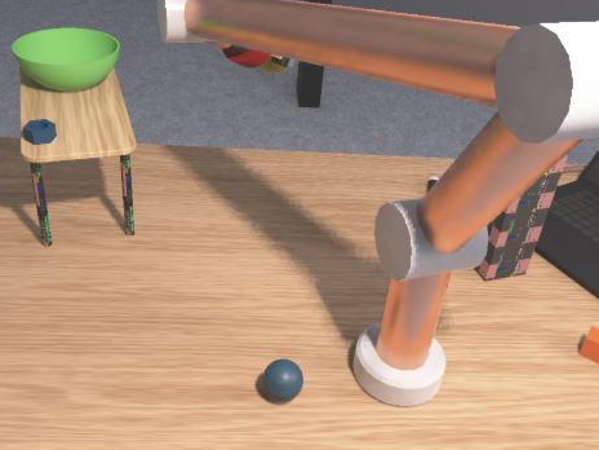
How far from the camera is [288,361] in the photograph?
2.260 ft

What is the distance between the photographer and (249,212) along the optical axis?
971 mm

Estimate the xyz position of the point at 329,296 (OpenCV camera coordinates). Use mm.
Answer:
(38, 90, 837)

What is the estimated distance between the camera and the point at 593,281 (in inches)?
35.08

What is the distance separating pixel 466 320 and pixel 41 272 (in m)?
0.53

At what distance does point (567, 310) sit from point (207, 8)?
0.58 m

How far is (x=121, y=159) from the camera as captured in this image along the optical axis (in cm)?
83.1

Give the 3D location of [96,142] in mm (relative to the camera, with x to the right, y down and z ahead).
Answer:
(-248, -100, 804)

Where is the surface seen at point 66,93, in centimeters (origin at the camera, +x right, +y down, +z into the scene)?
(-32.1, -18.1, 90.5)

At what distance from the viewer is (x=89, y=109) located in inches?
34.40

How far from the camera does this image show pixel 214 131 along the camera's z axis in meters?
2.65

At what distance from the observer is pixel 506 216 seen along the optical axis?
827 millimetres

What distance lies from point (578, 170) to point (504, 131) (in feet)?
2.55

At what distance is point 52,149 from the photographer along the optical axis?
0.78 m

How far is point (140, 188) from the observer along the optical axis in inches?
39.26
